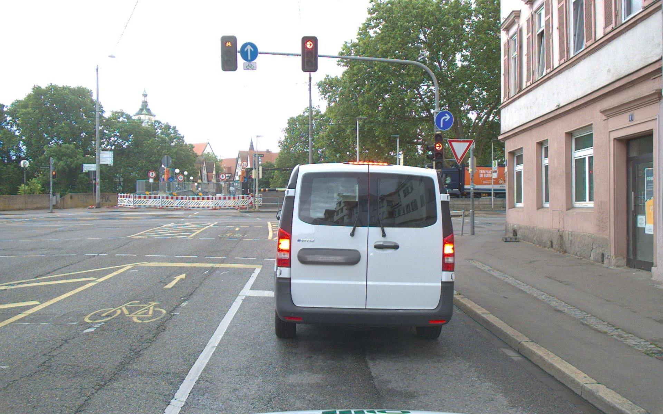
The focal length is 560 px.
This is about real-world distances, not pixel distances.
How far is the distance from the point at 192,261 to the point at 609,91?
9509 millimetres

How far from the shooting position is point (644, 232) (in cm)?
1151

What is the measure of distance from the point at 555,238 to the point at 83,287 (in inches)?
453

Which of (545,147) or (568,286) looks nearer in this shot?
(568,286)

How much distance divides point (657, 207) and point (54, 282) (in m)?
10.6

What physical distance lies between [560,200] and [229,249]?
8.83 m

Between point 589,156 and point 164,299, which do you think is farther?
point 589,156

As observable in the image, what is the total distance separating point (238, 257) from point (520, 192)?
34.1 ft

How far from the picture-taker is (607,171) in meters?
11.9

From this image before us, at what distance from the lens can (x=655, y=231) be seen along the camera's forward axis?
33.6ft

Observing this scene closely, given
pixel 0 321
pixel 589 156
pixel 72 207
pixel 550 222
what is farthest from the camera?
pixel 72 207

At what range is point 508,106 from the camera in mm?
18975

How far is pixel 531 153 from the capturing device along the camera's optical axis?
1677 centimetres

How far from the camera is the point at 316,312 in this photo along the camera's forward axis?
5.35 m

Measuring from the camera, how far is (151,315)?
7161 mm

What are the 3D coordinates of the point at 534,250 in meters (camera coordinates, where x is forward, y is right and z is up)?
(14.68, 5.20, -1.18)

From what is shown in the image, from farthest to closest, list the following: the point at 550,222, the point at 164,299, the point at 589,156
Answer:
the point at 550,222 > the point at 589,156 > the point at 164,299

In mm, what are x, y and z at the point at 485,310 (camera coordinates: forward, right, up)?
(7419, 1972, -1354)

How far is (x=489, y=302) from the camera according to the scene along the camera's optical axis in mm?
7871

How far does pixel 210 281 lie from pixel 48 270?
339 centimetres

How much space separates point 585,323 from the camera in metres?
6.93

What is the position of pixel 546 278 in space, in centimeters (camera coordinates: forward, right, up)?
(1041, 392, -133)

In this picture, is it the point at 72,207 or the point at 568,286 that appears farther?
the point at 72,207
